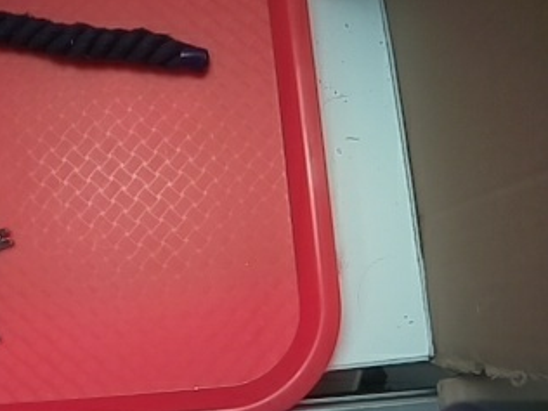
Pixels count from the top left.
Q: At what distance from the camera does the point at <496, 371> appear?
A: Around 23.5 centimeters.
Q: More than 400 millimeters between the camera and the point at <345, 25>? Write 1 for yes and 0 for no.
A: 0
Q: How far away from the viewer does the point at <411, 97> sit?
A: Around 29.3 centimeters.
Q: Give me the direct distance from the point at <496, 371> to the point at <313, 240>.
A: Around 9.8 centimeters.
